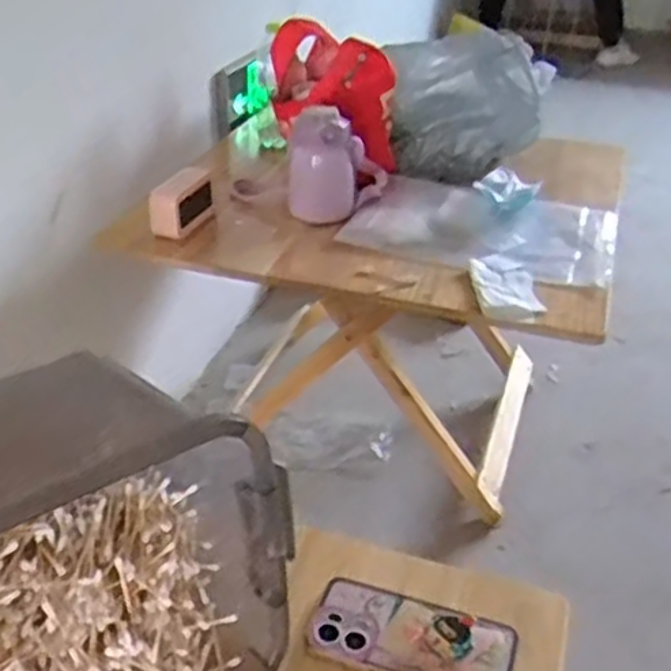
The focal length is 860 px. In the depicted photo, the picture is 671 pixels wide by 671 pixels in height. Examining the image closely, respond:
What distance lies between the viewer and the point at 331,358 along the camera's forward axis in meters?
1.78

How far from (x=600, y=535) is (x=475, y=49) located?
0.98 meters

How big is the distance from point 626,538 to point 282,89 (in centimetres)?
110.4

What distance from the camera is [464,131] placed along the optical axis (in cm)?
161.2

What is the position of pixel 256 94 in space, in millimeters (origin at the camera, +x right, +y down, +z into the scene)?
(-175, -532, 1899)

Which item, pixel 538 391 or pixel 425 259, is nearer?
pixel 425 259

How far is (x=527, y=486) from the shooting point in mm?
1800

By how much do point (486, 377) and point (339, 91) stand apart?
81.7 cm

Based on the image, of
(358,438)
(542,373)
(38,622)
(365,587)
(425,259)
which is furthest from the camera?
(542,373)

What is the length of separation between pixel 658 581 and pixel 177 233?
1135 mm

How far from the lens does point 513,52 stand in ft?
5.09

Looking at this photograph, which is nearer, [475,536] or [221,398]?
[475,536]

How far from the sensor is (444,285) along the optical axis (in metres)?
1.26

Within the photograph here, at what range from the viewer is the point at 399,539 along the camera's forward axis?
1780mm

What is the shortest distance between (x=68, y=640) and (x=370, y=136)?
3.702 feet

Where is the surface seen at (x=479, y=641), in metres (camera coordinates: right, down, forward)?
(0.115, 0.244, 0.689)

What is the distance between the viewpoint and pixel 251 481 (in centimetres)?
58.9

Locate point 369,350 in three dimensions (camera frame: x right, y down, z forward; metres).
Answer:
(0.059, 0.026, 1.501)

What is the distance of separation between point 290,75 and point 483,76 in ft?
1.16

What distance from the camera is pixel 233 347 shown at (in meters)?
2.14

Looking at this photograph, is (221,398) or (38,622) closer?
(38,622)

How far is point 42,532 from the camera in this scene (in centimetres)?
62.1

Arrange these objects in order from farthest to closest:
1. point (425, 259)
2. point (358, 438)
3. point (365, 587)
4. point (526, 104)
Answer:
1. point (358, 438)
2. point (526, 104)
3. point (425, 259)
4. point (365, 587)
